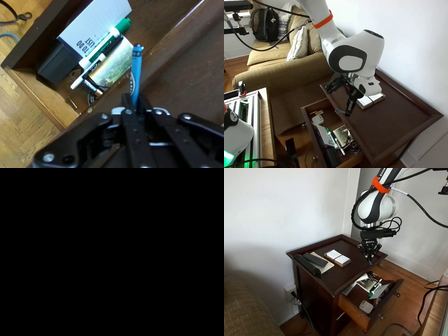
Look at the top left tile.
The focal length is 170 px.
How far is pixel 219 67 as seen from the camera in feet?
0.701

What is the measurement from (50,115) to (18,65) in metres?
0.105

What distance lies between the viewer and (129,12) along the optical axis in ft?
1.005

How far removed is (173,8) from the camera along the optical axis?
1.004 ft

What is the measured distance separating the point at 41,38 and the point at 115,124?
0.224 meters

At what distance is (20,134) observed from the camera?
101.5 cm

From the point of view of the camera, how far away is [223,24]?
0.205m

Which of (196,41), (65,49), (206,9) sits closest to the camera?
(206,9)

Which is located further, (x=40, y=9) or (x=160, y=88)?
(x=40, y=9)

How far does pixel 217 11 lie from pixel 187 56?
0.054 m

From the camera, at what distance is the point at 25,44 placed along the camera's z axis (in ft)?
0.897

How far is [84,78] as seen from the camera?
0.323 m

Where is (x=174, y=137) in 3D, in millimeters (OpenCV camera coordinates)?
(34, 29, 94)

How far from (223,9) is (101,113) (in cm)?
17.5

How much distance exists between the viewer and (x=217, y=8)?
186mm

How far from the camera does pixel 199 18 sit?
18.6 centimetres

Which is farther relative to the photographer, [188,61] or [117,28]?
[117,28]

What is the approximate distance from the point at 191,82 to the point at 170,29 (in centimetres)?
7.3

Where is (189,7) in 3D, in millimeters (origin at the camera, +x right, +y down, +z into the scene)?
(133, -131, 303)

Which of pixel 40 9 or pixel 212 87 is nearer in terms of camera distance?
pixel 212 87

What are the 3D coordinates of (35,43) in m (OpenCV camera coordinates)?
(-0.127, -0.067, 0.280)

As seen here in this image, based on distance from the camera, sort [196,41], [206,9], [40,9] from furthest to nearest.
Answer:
[40,9] → [196,41] → [206,9]

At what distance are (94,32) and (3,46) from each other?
0.871 m
